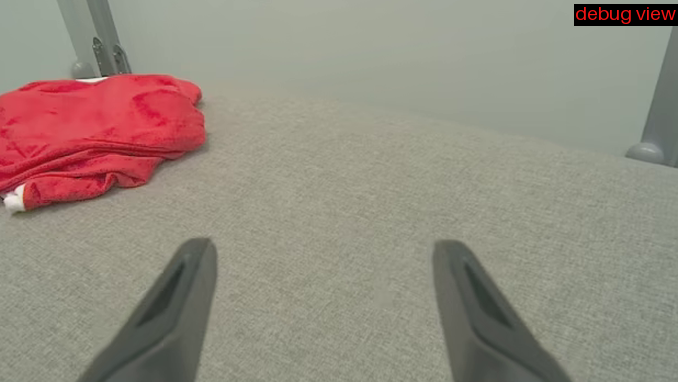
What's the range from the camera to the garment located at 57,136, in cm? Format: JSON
{"result_cm": 38.9}
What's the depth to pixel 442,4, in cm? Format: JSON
{"result_cm": 70.2}
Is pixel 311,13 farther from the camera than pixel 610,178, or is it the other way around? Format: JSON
{"result": "pixel 311,13"}
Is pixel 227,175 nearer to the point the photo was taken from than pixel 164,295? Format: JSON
{"result": false}
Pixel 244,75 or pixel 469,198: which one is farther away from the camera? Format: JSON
{"result": "pixel 244,75"}
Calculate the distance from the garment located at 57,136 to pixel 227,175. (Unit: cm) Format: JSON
{"result_cm": 13.6}
